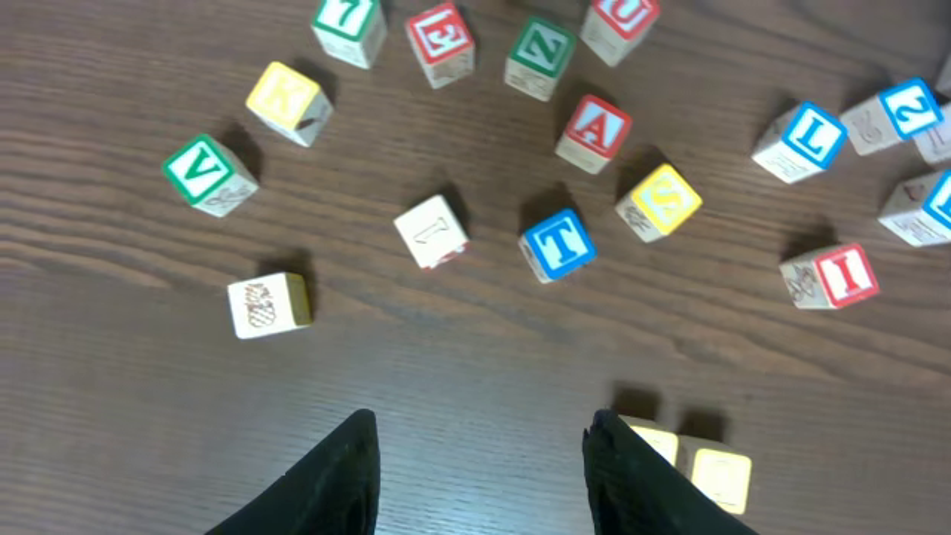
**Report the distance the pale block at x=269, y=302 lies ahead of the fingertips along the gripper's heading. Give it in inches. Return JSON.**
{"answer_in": 5.8}

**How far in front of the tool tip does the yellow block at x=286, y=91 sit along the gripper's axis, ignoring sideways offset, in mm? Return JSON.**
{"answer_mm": 209}

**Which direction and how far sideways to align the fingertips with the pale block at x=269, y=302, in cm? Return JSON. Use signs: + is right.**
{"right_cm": -10.9}

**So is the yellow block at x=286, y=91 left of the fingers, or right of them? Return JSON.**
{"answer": "left"}

